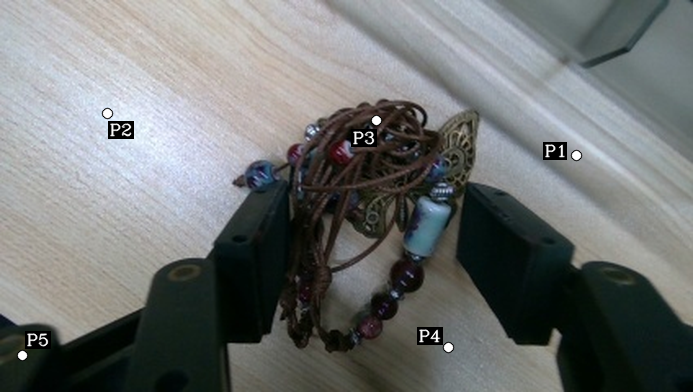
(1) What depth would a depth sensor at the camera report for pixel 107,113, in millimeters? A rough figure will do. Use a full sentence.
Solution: Along the camera's viewing axis, pixel 107,113 is 106 millimetres out.
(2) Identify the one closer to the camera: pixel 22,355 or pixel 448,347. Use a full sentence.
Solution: In this photo, of pixel 22,355 and pixel 448,347, the one closer to the camera is pixel 22,355.
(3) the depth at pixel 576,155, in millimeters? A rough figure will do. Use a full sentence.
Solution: The camera sees pixel 576,155 at a depth of 105 millimetres.
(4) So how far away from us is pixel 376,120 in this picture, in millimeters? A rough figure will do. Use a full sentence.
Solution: Pixel 376,120 sits 80 millimetres from the camera.
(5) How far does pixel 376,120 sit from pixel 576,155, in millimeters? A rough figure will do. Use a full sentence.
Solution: Between pixel 576,155 and pixel 376,120, the distance is 66 millimetres.
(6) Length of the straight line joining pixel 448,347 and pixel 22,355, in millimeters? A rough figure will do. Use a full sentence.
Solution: The straight-line distance between pixel 448,347 and pixel 22,355 is 102 millimetres.
